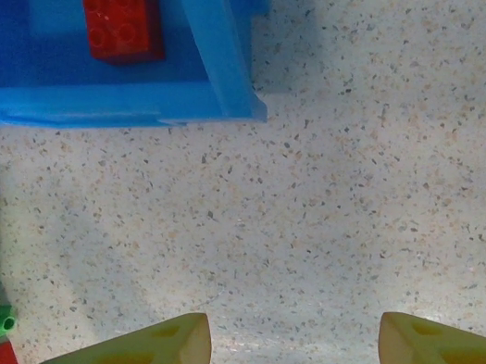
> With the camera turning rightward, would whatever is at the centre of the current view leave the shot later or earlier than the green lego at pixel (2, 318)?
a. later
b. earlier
a
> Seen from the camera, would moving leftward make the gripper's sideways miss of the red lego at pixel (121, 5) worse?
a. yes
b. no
b
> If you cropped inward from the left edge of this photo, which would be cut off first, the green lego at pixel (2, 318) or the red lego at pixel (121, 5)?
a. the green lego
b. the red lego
a
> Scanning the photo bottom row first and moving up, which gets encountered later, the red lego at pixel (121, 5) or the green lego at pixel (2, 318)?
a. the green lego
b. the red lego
b
